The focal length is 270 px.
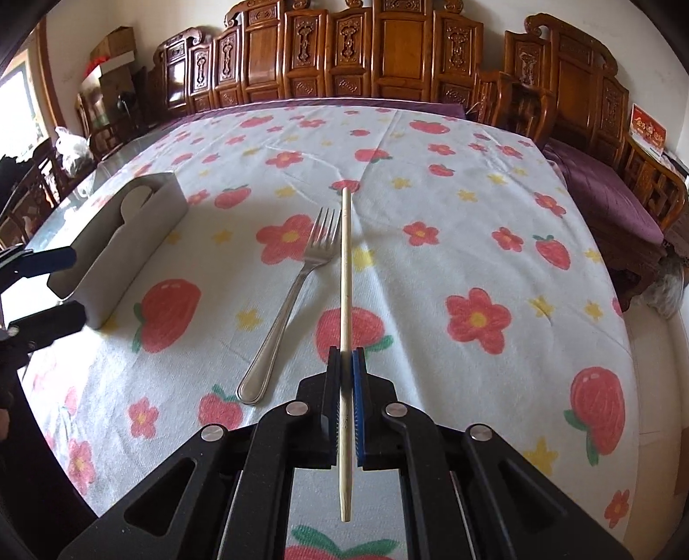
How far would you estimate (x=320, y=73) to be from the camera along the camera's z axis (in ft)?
3.271

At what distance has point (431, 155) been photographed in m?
0.356

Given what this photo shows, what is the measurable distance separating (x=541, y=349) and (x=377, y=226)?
0.182 m

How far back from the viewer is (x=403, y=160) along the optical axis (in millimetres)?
343

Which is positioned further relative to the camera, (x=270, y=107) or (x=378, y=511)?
(x=270, y=107)

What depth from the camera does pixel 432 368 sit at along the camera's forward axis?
16.3 cm

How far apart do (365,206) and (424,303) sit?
0.128 meters

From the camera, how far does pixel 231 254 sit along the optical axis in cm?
24.1

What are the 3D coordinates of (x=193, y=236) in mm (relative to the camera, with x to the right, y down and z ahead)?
(-168, -49, 265)

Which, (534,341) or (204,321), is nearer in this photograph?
(534,341)

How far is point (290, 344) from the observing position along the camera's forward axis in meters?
0.180

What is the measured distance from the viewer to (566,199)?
29.3 cm

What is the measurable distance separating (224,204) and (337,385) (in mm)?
284

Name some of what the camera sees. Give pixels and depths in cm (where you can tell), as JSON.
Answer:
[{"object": "pale wooden chopstick", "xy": [345, 265], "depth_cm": 14.8}, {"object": "steel fork", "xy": [290, 295], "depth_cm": 20.3}, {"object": "purple-cushioned bench", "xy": [606, 195]}, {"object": "grey metal tray", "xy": [140, 230], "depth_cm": 22.9}]

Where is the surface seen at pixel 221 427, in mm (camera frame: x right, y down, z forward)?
(-37, 43, 65)

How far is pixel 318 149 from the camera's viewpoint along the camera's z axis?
376 mm

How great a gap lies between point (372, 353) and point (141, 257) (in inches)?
10.29

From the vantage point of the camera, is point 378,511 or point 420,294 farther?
point 420,294
